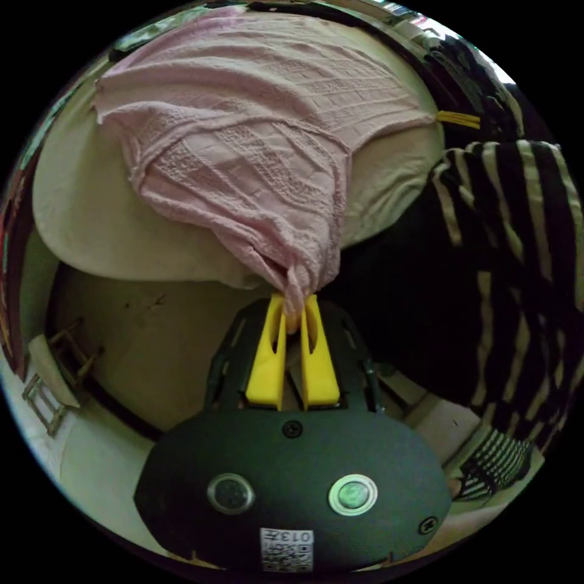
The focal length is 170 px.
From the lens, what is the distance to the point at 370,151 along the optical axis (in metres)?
0.23

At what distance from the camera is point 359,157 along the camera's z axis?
8.91 inches

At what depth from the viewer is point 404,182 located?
0.847 ft

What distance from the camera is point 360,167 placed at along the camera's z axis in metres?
0.23

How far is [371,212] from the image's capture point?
10.18 inches
